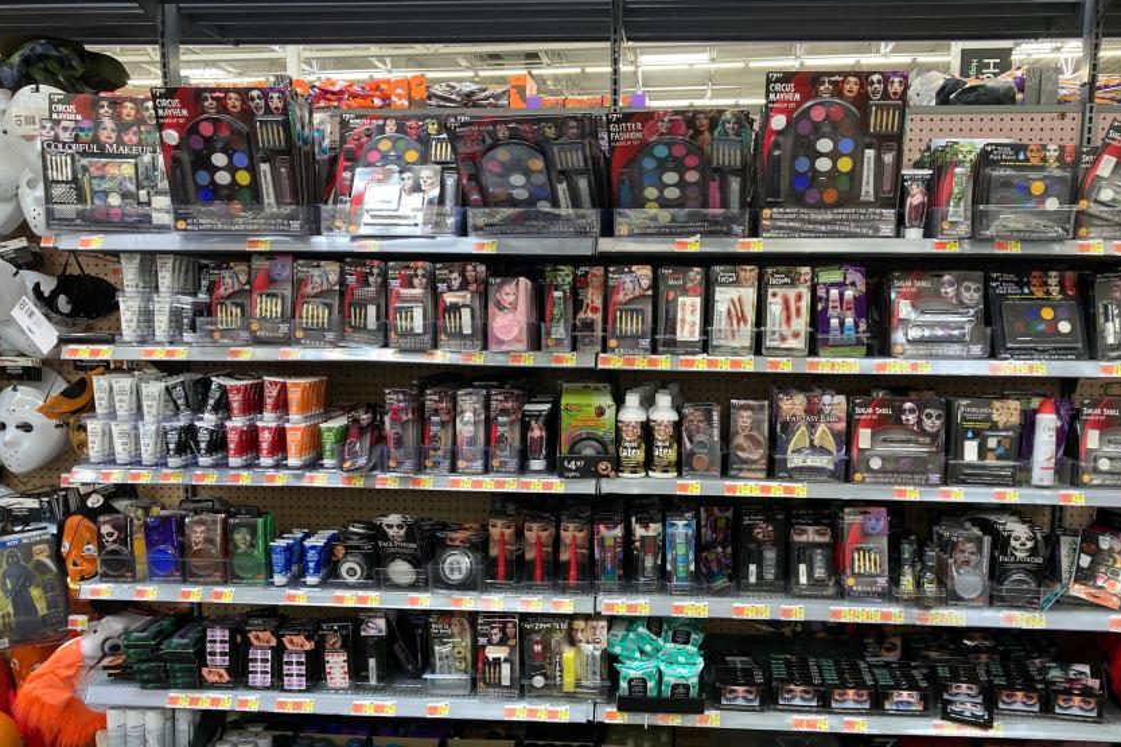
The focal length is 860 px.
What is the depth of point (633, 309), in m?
2.738
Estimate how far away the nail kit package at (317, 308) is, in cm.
283.0
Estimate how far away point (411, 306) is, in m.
2.770
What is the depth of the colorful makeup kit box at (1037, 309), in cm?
266.2
